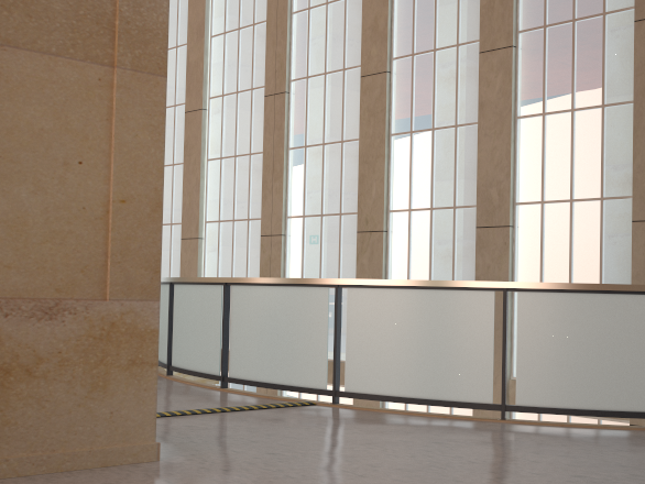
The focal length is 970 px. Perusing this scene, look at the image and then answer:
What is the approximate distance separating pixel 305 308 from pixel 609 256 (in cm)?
645

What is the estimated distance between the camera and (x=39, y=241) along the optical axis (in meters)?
8.06

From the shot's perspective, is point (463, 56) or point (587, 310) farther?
point (463, 56)

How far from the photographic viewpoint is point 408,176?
2101 centimetres

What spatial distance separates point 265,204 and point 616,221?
30.8 feet

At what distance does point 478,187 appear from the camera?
19.5 m

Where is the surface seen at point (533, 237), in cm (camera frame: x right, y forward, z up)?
(399, 1869, 9)

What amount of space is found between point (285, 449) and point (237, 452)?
0.55 meters

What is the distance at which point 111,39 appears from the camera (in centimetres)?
859

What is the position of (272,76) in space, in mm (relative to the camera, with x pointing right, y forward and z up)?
(-1248, 24199, 4112)

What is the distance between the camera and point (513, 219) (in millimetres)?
19001

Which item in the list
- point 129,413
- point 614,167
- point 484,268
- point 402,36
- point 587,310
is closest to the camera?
point 129,413

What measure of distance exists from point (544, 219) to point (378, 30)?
607 centimetres

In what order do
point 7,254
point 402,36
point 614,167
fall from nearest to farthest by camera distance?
point 7,254, point 614,167, point 402,36

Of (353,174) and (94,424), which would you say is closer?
(94,424)

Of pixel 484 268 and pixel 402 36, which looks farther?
pixel 402 36

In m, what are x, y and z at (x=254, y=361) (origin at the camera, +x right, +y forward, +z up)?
(-1.02, 14.67, -1.80)

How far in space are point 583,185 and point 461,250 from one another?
2.98 meters

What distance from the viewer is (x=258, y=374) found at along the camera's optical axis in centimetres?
1459

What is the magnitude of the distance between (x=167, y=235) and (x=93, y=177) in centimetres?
1905

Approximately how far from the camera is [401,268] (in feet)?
69.0

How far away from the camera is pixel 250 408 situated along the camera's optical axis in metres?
12.7

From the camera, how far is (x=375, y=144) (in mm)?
21550
